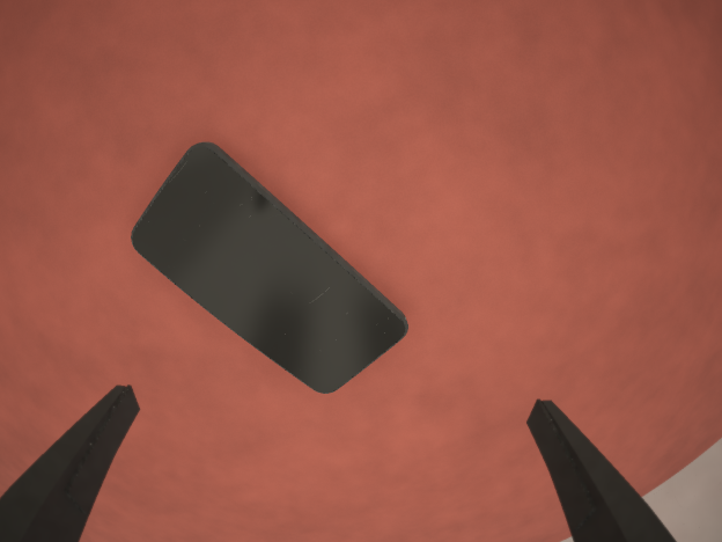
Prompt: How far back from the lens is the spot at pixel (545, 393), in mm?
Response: 240 millimeters.

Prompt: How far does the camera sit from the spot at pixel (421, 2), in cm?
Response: 13.9 centimeters.

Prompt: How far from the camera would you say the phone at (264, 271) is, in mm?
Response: 178 millimeters.

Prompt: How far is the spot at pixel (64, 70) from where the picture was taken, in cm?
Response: 13.1 centimeters.

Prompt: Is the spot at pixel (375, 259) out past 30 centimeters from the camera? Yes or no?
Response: No.

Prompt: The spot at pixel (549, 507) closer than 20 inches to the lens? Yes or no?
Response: Yes.

